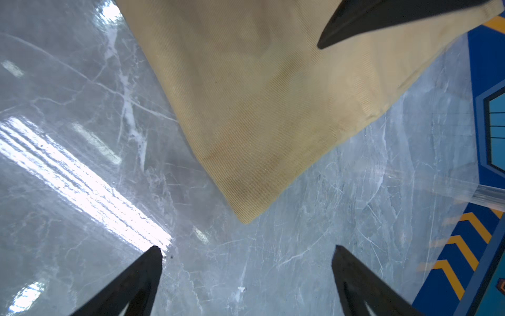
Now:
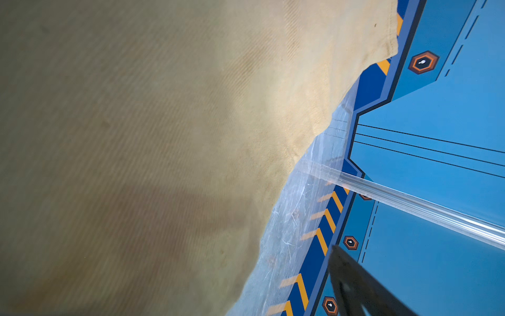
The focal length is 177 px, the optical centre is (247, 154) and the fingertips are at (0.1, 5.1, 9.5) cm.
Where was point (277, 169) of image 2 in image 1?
[321, 138]
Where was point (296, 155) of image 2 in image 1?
[343, 130]
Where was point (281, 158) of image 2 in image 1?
[325, 131]
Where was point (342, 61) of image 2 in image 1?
[392, 45]
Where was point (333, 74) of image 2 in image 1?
[380, 60]
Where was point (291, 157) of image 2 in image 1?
[337, 131]
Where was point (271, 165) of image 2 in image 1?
[314, 134]
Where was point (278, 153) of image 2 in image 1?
[322, 127]
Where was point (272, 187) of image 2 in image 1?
[314, 149]
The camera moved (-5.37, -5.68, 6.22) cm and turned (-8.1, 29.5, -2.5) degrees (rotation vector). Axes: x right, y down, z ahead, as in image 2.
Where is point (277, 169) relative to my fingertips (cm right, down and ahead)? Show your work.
Match in image 1: (321, 138)
Lens distortion: small
Corrected for the turn = (321, 138) rotated by (8.1, -29.5, 2.5) degrees = (227, 115)
Disparity in y = 115 - 169 = -54 px
Pixels from centre = 115 - 154 = -39 px
Depth = (focal length × move down - pixels from centre × move ahead) / disparity = (177 × (-5.68) - (-39) × 6.22) / (-54) = (-1005.36 - (-242.58)) / (-54) = -762.78 / (-54) = 14.1 cm
Right of the camera = (x - centre x) × depth / focal length = (277 - 247) × 14.1 / 177 = 2.4 cm
Down from the camera = (y - centre y) × depth / focal length = (169 - 154) × 14.1 / 177 = 1.2 cm
Offset = (right, down, depth) - fingertips = (2.4, 1.2, 14.1) - (0.1, 5.1, 9.5) = (2.3, -3.9, 4.6) cm
Would closing now pinch that exact spot? no
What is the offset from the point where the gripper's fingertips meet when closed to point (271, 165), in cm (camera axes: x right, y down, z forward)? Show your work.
Match in image 1: (314, 134)
Lens distortion: small
Corrected for the turn = (314, 134) rotated by (8.1, -29.5, 2.5) degrees = (221, 110)
Disparity in y = 110 - 165 = -55 px
Pixels from centre = 110 - 154 = -44 px
Depth = (focal length × move down - pixels from centre × move ahead) / disparity = (177 × (-5.68) - (-44) × 6.22) / (-55) = (-1005.36 - (-273.68)) / (-55) = -731.68 / (-55) = 13.3 cm
Right of the camera = (x - centre x) × depth / focal length = (271 - 247) × 13.3 / 177 = 1.8 cm
Down from the camera = (y - centre y) × depth / focal length = (165 - 154) × 13.3 / 177 = 0.8 cm
Offset = (right, down, depth) - fingertips = (1.8, 0.8, 13.3) - (0.1, 5.1, 9.5) = (1.7, -4.3, 3.8) cm
Would closing now pinch that exact spot? no
